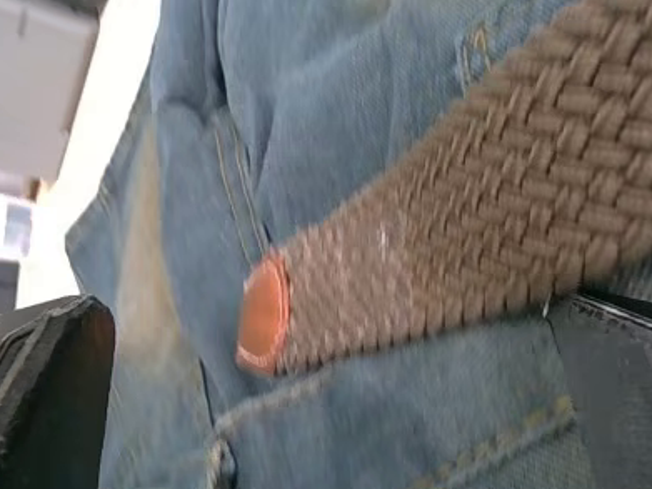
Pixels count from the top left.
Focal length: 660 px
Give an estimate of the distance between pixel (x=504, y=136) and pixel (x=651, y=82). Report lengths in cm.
approx 2.1 cm

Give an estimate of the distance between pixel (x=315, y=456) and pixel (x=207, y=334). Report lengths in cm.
approx 6.8 cm

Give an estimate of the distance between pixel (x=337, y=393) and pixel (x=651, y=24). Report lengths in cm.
approx 8.7 cm

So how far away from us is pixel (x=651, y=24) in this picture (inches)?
The camera is 3.3 in from pixel (x=651, y=24).

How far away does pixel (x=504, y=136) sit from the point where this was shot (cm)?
That's 10.0 cm.

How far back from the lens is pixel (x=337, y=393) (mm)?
About 136 mm from the camera.

